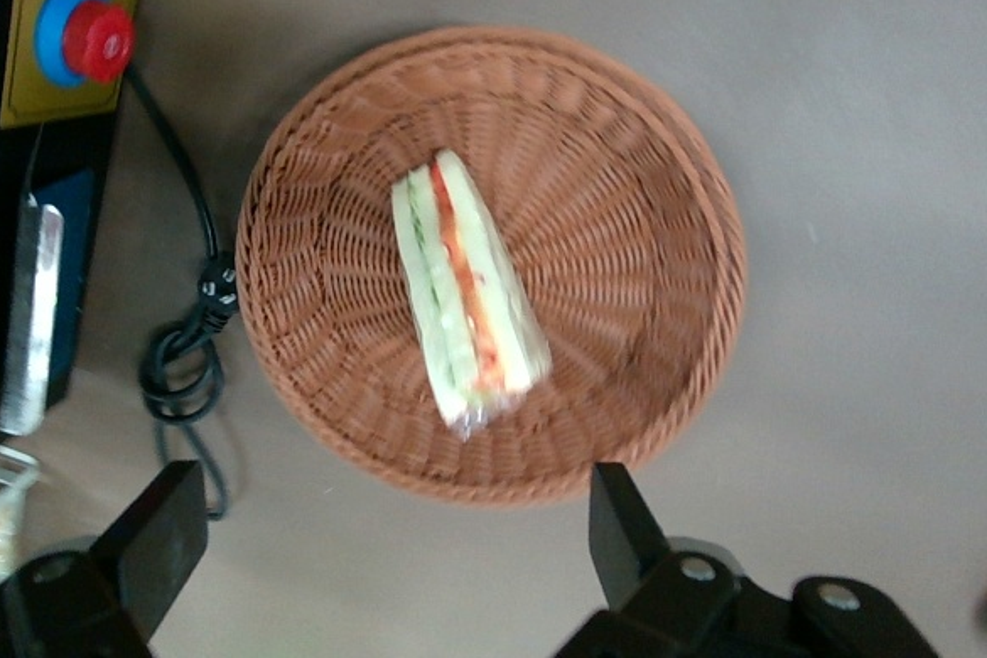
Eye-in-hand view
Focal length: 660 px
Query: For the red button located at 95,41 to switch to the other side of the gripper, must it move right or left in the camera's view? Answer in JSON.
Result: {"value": "right"}
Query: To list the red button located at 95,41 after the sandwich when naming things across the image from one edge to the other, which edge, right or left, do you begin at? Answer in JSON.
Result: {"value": "right"}
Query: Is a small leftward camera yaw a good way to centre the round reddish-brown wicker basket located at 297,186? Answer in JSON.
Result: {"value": "yes"}
